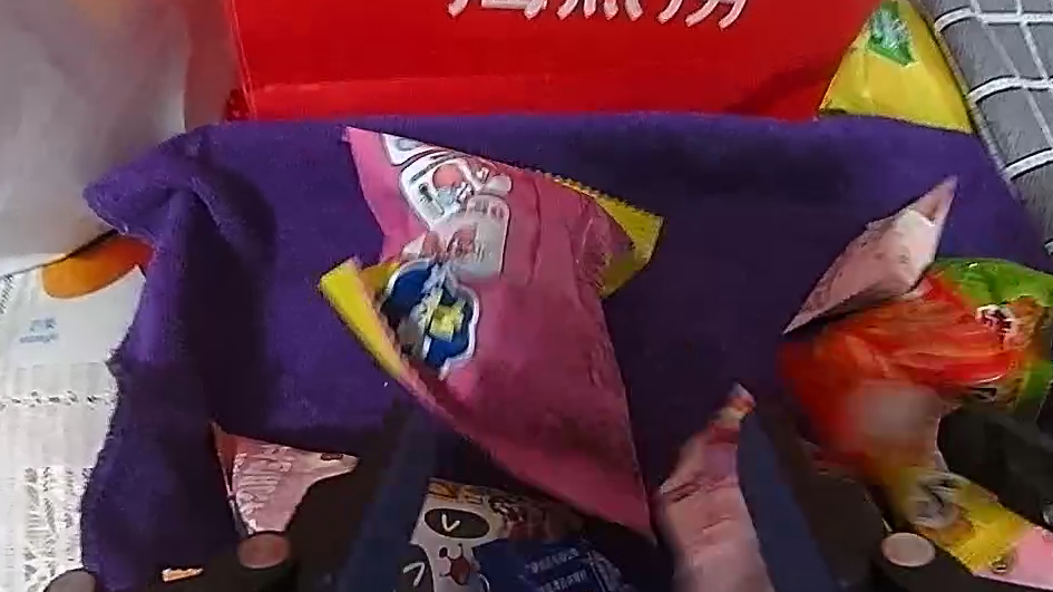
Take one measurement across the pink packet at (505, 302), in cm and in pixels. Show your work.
True span ≈ 6.7 cm
Endpoints: (469, 438), (540, 173)
Span in pixels = √((540 − 469)² + (438 − 173)²) = 274 px
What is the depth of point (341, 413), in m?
0.191
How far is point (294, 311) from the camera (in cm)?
20.6
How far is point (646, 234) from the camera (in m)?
0.224
